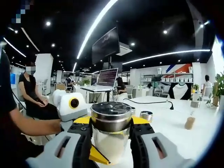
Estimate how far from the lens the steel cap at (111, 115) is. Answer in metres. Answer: roughly 0.079 m
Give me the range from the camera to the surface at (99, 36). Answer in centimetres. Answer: roughly 269.6 cm
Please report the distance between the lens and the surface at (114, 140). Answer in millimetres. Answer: roughly 80 mm
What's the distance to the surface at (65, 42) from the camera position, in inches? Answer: roughly 110.2 in
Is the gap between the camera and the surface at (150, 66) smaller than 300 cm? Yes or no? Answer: no
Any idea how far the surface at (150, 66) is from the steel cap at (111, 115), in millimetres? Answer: roughly 5972 mm
